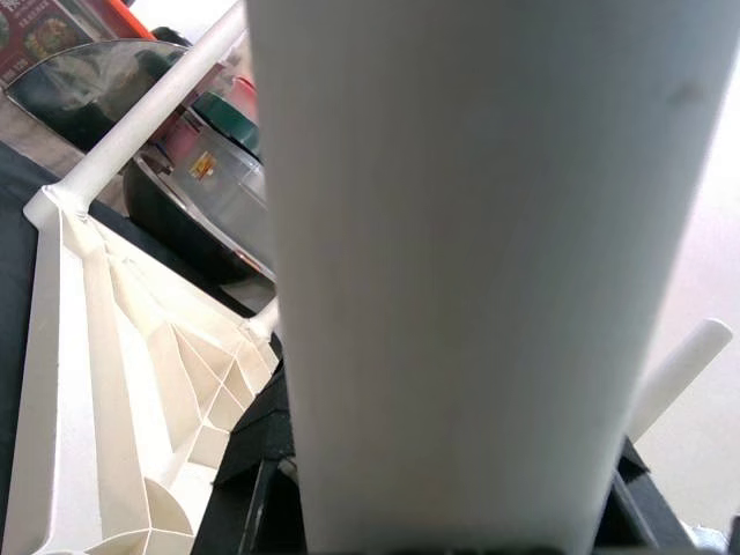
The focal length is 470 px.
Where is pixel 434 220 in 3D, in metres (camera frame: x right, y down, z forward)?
(0.006, -0.006, 0.045)

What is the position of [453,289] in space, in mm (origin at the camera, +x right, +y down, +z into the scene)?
(8, 1, 47)

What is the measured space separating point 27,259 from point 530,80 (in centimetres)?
51.4

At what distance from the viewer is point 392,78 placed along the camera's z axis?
42 millimetres

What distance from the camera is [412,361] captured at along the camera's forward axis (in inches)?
1.97

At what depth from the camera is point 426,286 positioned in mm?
47

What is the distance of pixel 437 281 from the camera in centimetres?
4.7

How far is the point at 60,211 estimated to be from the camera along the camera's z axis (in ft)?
1.688

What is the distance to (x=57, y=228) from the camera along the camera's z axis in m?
0.497

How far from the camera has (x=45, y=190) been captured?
0.532 m

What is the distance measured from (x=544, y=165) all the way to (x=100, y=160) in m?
0.628

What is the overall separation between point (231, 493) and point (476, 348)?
4.3cm

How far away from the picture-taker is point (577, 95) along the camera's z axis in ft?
0.134

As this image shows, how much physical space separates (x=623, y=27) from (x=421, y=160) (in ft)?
0.065

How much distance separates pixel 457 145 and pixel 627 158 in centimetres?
1.6

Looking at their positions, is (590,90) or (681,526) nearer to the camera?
(590,90)

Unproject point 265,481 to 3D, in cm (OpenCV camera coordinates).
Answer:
(-1.5, 2.8, 6.6)

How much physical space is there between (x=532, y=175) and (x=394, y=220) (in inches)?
0.52

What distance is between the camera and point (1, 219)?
454 mm
